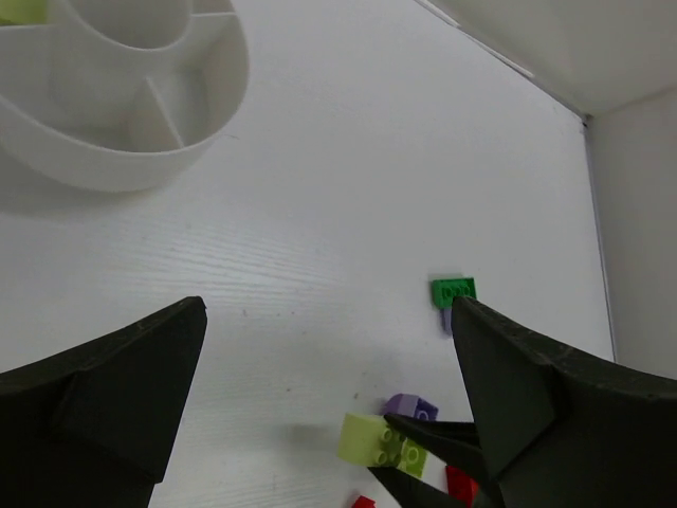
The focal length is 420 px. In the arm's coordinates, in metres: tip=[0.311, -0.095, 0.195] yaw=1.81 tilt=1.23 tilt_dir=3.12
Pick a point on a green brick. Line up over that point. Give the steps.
Green brick: at (447, 288)
Spot straight below the gripper: (182, 336)
Gap right in the picture ≈ 0.281 m
Gap up in the picture ≈ 0.062 m
Picture right, in the arm's axes = (cos(yaw), sin(yaw)) = (cos(1.81), sin(1.81)) = (-0.237, 0.972)
Picture up, in the arm's axes = (-sin(yaw), cos(yaw)) = (-0.972, -0.237)
Move = gap right × picture right + gap up × picture up = 0.281 × (-0.237, 0.972) + 0.062 × (-0.972, -0.237) = (-0.127, 0.258) m
Target = tip + move = (0.311, -0.095) + (-0.127, 0.258) = (0.184, 0.163) m
Distance to move = √((-0.127)² + 0.258²) = 0.288 m
Lined up before moving (within 0.02 m)? 0.288 ≥ 0.02, so no
